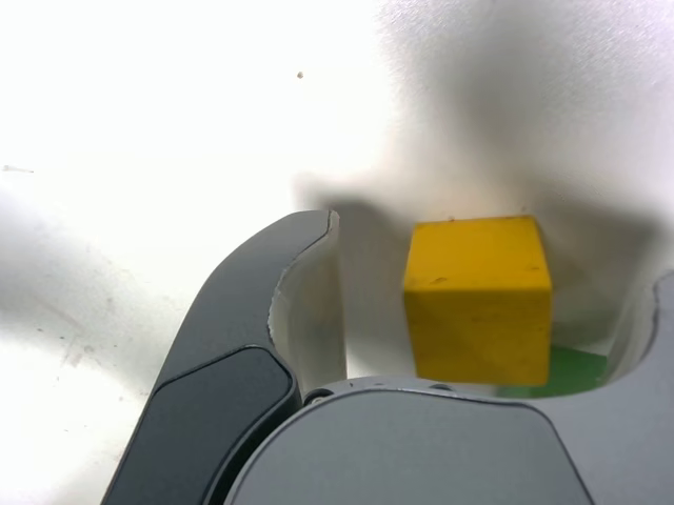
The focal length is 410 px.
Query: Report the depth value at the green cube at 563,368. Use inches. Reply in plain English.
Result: The green cube at 563,368 is at a depth of 6.3 in.
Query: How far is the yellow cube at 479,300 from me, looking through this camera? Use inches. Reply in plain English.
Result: The image puts the yellow cube at 479,300 at a depth of 4.6 in.
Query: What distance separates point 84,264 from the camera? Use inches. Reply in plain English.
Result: Relative to the camera, point 84,264 sits at a depth of 8.5 in.
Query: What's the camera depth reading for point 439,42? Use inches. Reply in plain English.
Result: From the viewpoint of this photo, point 439,42 is 4.6 in away.
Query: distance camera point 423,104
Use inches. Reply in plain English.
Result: Looking through the camera, point 423,104 is about 5.1 in away.
